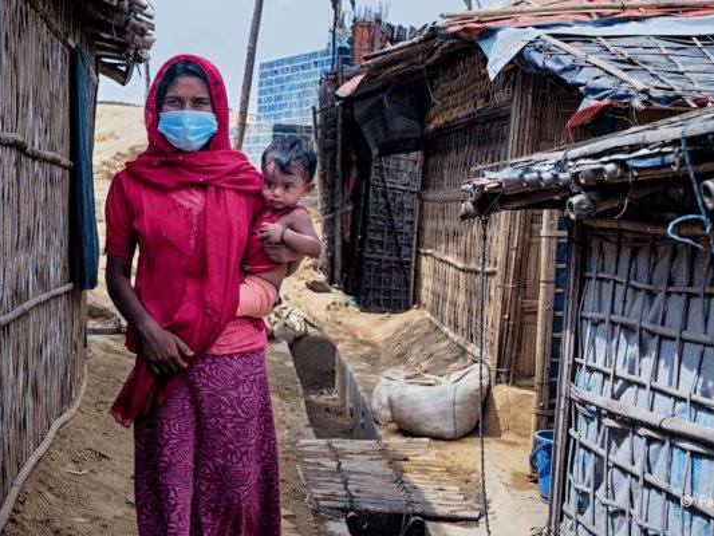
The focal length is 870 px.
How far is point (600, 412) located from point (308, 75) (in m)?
21.0

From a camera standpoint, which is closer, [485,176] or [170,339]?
[170,339]

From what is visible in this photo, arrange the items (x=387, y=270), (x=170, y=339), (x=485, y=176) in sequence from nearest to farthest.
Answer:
(x=170, y=339) → (x=485, y=176) → (x=387, y=270)

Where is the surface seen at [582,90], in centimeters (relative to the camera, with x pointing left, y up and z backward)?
(-156, 123, -602)

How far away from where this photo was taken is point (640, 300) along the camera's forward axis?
13.4ft

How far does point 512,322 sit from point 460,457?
137 cm

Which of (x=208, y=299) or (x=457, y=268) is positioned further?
(x=457, y=268)

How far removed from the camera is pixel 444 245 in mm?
11112

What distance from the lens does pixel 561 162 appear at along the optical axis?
3672 mm

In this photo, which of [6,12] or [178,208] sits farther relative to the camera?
[6,12]

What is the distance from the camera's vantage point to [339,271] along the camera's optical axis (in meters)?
16.8

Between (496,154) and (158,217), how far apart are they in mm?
6332

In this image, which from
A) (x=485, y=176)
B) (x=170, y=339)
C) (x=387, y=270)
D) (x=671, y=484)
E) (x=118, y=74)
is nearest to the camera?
(x=170, y=339)

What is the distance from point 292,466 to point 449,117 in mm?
5264

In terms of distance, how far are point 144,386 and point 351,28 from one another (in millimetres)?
15818

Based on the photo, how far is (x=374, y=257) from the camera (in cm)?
1600

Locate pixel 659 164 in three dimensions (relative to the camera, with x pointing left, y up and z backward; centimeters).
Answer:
(-98, 34, -281)

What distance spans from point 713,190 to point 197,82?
169cm

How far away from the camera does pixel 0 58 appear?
13.6 feet

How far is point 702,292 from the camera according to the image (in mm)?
3550

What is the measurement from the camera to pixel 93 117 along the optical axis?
307 inches

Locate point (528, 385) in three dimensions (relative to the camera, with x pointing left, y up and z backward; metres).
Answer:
(-1.61, -1.10, -8.11)

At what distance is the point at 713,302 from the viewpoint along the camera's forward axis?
11.5ft
